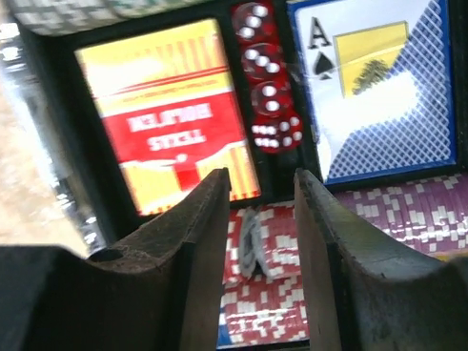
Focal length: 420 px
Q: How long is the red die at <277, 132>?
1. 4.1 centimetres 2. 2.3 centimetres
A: 2. 2.3 centimetres
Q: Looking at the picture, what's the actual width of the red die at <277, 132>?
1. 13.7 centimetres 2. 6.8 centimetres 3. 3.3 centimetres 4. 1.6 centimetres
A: 4. 1.6 centimetres
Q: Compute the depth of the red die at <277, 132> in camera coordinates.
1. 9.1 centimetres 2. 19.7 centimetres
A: 2. 19.7 centimetres
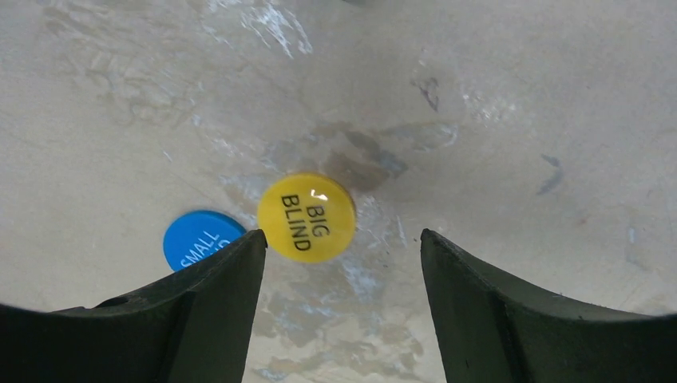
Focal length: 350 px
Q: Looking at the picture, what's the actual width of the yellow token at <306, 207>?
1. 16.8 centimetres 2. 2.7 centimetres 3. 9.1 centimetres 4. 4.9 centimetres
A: 4. 4.9 centimetres
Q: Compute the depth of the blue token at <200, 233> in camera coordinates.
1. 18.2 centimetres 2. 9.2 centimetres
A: 1. 18.2 centimetres
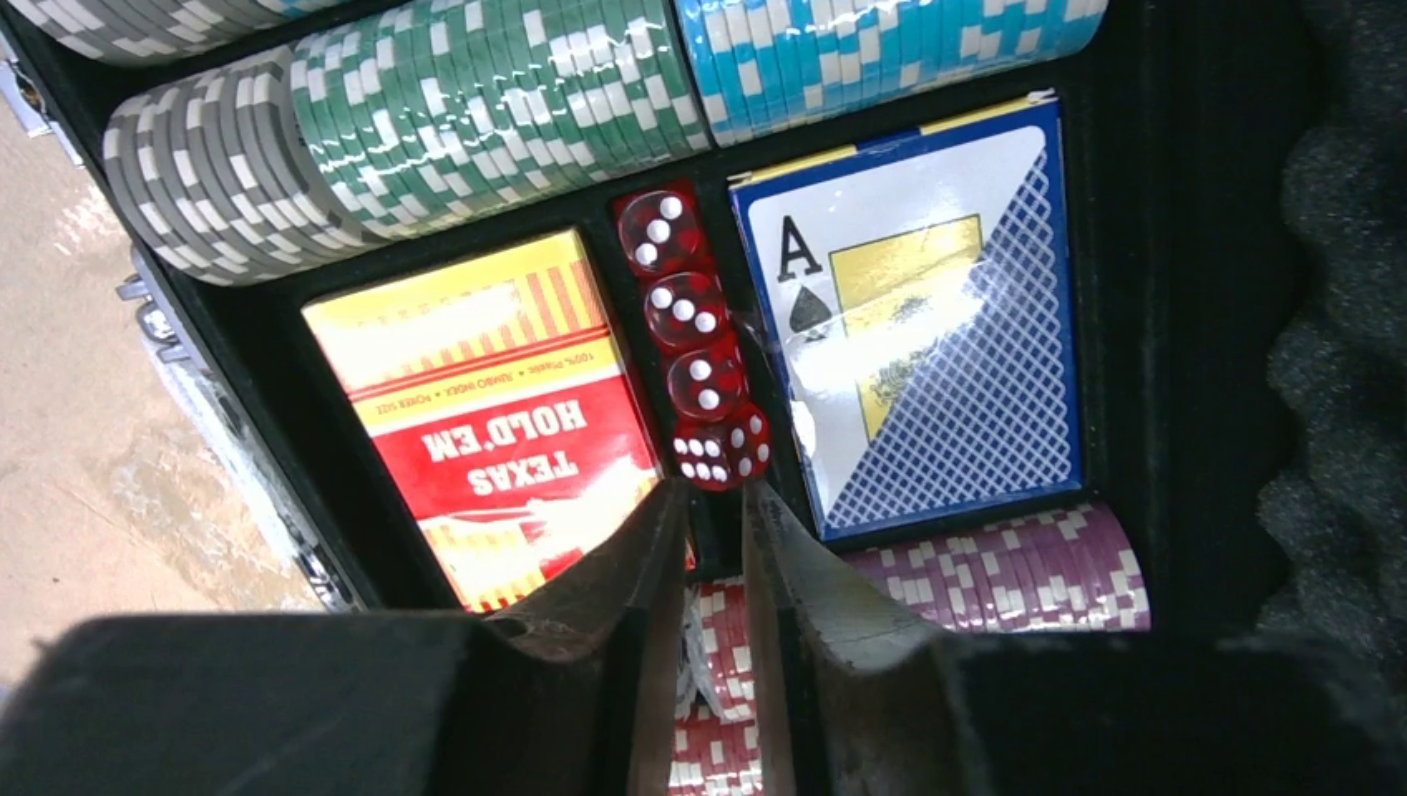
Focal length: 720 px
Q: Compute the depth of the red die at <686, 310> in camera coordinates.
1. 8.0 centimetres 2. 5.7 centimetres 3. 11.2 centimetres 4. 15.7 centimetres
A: 4. 15.7 centimetres
